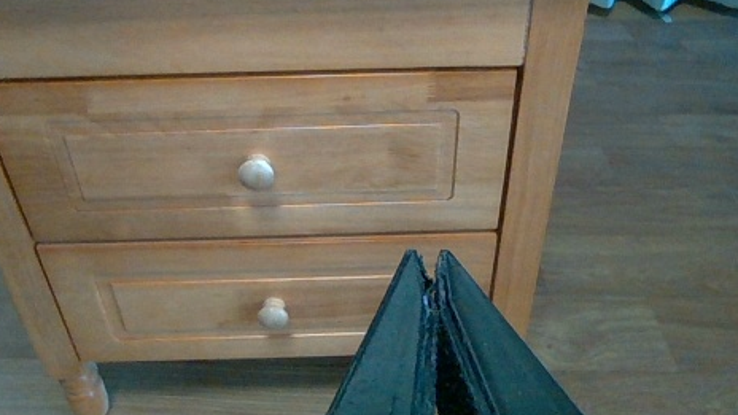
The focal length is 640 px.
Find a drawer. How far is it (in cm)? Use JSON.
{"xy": [113, 159], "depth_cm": 46.1}
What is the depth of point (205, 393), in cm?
67.6
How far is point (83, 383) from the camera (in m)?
0.608
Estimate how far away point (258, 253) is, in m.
0.513
